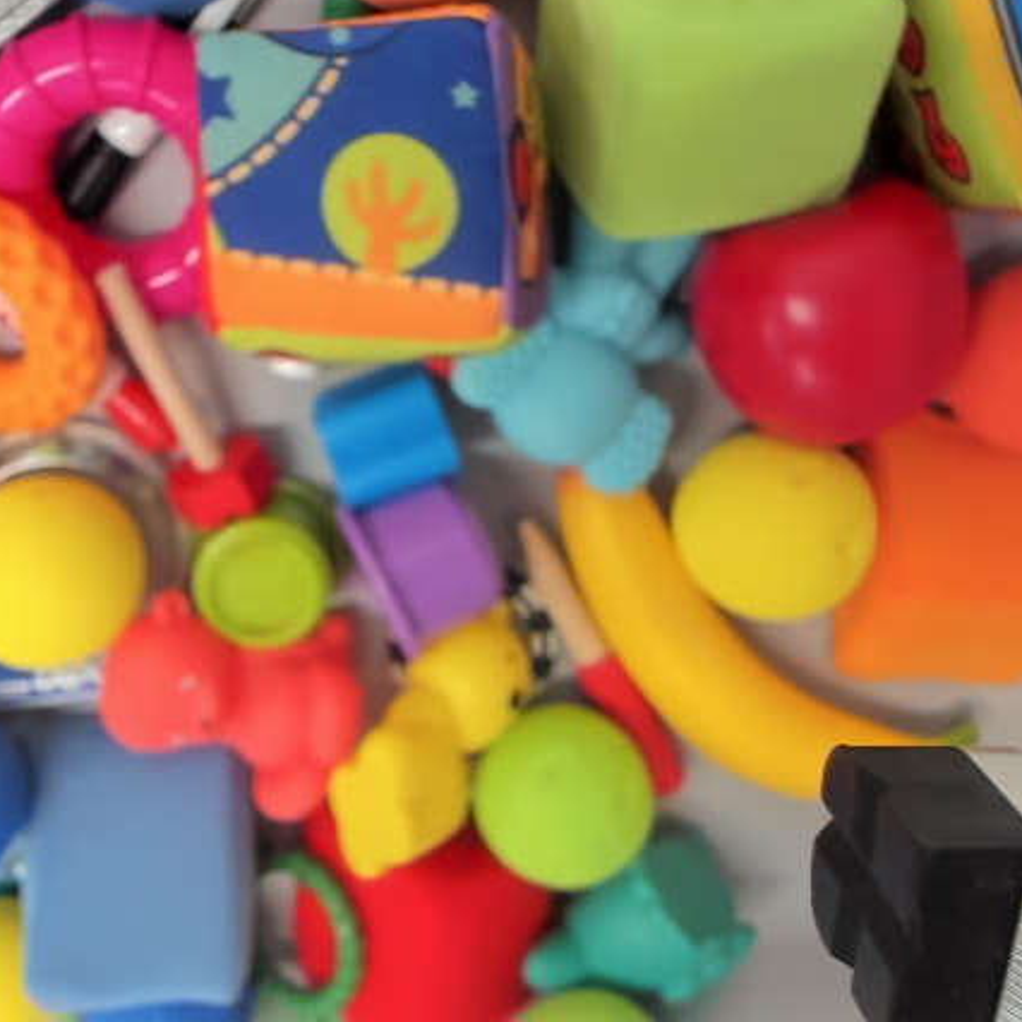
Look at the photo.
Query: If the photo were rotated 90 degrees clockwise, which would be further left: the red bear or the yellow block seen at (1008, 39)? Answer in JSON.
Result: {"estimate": "the red bear"}
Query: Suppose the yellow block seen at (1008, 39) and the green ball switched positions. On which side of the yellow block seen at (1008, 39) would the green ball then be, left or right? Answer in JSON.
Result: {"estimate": "right"}
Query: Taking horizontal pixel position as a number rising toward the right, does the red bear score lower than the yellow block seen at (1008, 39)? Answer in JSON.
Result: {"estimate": "yes"}
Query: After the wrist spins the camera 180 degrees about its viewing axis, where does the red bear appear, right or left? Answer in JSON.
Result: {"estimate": "right"}
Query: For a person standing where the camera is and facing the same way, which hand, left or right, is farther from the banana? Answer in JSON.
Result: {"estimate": "left"}
